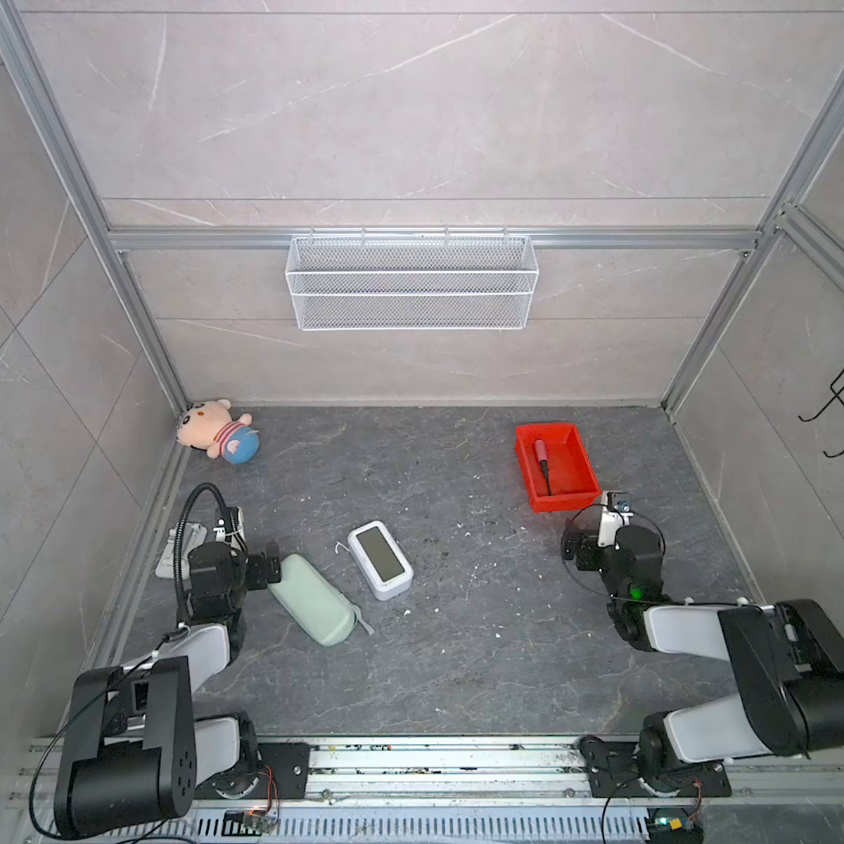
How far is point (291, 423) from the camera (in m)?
1.203
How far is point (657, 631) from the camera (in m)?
0.657
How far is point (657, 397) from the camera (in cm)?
127.6
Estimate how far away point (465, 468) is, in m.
1.118
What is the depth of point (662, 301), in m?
1.062
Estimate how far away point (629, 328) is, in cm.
111.6
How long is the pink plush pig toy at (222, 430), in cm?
18.4
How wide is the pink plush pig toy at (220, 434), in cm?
12.1
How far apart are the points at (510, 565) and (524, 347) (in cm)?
48.3
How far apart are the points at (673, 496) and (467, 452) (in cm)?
43.7
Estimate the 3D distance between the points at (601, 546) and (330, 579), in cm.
48.0
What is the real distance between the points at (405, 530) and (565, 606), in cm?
32.5
